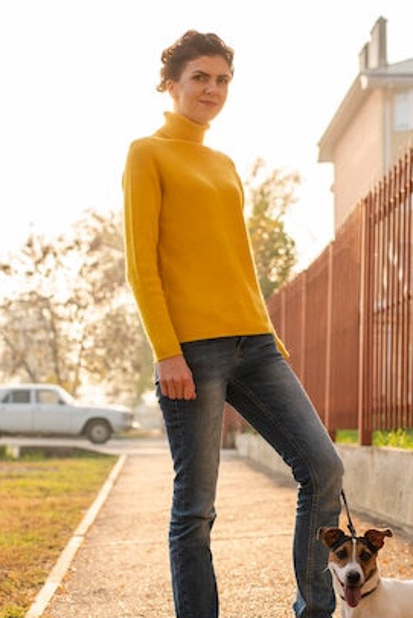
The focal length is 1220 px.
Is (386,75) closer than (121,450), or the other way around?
(121,450)

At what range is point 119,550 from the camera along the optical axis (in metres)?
8.56

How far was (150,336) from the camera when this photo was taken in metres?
4.22

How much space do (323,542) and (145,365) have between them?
57.7m

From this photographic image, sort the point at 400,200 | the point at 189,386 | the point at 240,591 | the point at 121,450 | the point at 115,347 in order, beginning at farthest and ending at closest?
1. the point at 115,347
2. the point at 121,450
3. the point at 400,200
4. the point at 240,591
5. the point at 189,386

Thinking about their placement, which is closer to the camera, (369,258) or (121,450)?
(369,258)

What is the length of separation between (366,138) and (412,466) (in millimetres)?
34251

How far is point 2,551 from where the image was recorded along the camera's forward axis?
28.1 feet

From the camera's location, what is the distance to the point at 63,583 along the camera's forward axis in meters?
7.13

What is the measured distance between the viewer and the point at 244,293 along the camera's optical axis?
4324mm

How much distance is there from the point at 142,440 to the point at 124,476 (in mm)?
24798

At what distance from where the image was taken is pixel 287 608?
5.93 meters

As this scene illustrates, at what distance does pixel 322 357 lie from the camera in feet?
43.5

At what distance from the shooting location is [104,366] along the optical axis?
180 feet

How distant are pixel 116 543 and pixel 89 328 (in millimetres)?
44481

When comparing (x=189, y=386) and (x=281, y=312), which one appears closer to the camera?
(x=189, y=386)

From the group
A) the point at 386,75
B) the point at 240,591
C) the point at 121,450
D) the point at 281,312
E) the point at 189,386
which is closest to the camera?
the point at 189,386

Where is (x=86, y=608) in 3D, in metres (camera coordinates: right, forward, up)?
(-0.62, 6.25, -1.54)

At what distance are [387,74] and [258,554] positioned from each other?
107 feet

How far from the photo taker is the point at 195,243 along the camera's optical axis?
14.1 ft

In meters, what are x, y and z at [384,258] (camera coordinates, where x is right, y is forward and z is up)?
(1.42, 9.65, 0.40)

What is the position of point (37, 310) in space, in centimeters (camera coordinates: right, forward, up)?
(-719, 5180, -7)

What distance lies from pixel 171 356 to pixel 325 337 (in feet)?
29.7
